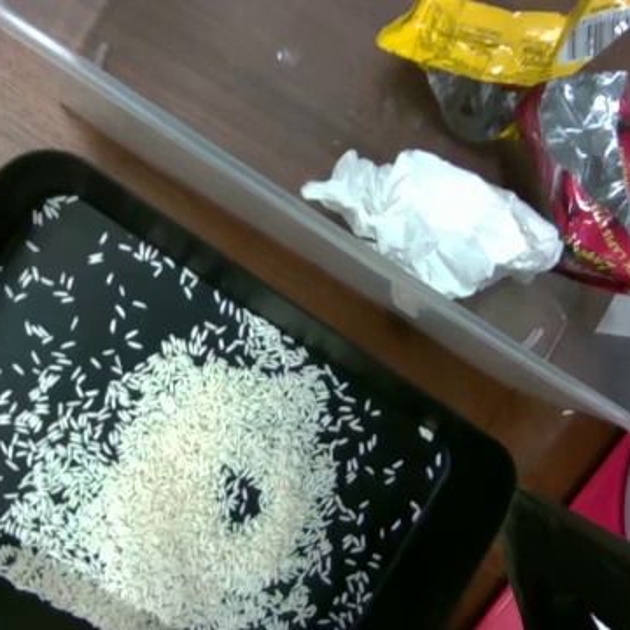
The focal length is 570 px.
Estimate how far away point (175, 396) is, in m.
0.271
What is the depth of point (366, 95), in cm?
29.0
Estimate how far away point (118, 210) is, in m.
0.258
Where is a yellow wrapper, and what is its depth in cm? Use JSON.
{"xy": [468, 37], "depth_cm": 25.2}
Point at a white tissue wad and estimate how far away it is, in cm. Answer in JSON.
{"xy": [448, 224], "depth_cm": 25.5}
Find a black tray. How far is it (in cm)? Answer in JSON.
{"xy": [433, 559], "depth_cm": 28.6}
